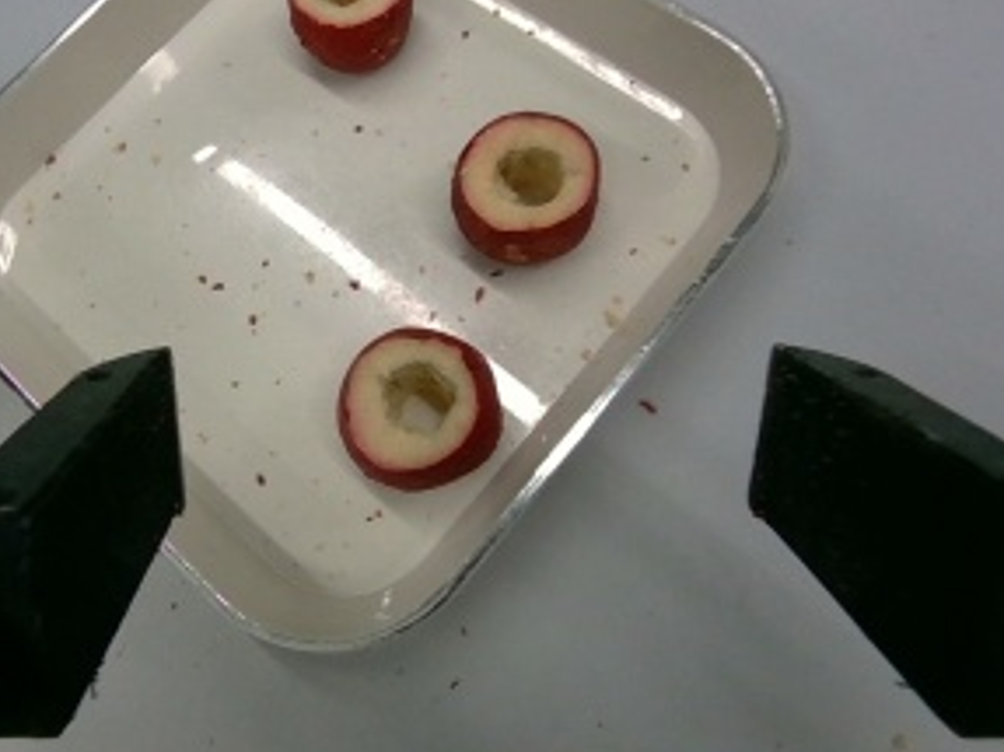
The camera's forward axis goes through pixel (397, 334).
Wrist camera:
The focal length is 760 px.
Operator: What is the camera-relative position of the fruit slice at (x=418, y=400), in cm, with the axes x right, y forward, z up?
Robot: [0.4, 14.7, -1.3]
